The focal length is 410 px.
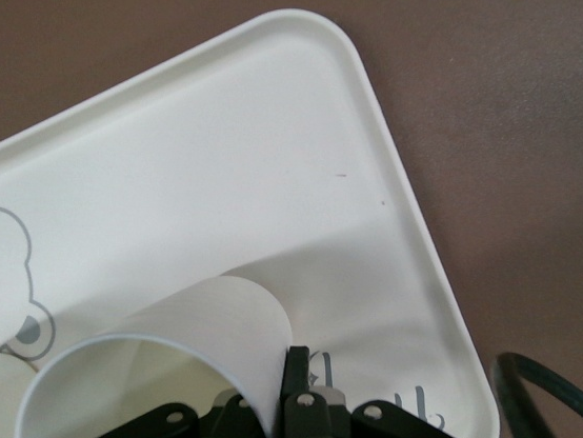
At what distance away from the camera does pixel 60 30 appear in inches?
8.12

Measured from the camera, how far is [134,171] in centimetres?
20.1

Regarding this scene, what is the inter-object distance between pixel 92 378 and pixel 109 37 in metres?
0.157

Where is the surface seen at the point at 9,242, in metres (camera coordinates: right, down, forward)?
(-0.144, 0.012, 0.215)

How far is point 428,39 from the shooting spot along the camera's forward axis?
17.6 centimetres

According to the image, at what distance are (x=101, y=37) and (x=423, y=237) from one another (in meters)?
0.181

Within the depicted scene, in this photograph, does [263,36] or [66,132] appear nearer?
[263,36]

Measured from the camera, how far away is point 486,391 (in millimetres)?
171

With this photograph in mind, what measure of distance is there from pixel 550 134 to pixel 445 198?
52 millimetres

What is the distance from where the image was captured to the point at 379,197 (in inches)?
7.12

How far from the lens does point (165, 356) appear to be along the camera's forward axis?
178 mm

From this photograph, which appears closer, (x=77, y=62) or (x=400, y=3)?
(x=400, y=3)

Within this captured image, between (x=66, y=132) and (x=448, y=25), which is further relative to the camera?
(x=66, y=132)

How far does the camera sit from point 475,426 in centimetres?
17.6

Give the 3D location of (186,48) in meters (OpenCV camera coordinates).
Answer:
(-0.050, -0.081, 0.195)

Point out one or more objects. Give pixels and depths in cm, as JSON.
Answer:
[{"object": "tray", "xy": [237, 155], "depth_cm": 19.1}]

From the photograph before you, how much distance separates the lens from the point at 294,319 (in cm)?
19.0

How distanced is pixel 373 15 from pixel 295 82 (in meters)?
0.046
